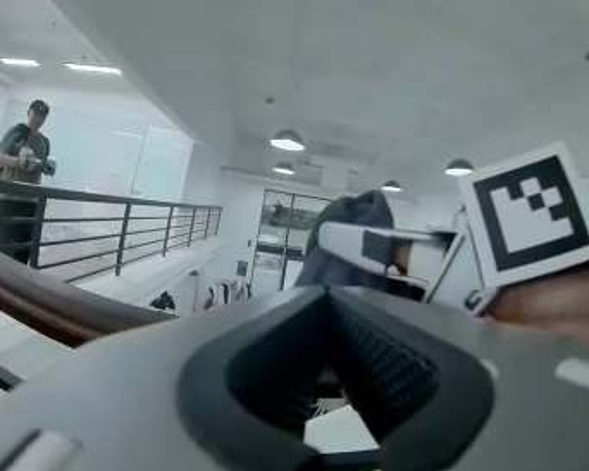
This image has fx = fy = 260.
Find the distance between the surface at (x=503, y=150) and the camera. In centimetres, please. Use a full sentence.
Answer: From the lens, the surface at (x=503, y=150) is about 352.2 centimetres away.
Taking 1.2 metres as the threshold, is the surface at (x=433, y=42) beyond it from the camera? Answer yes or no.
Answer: Yes.
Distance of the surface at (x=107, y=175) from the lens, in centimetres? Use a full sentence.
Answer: Seen from the camera, the surface at (x=107, y=175) lies at a depth of 404.5 centimetres.
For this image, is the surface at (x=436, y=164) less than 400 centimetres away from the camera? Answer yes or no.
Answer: No.
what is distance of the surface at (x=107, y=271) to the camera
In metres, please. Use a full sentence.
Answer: The distance between the lens and the surface at (x=107, y=271) is 2.523 metres.
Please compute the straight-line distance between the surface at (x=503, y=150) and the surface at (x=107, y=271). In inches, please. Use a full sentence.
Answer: The straight-line distance between the surface at (x=503, y=150) and the surface at (x=107, y=271) is 233.1 inches.
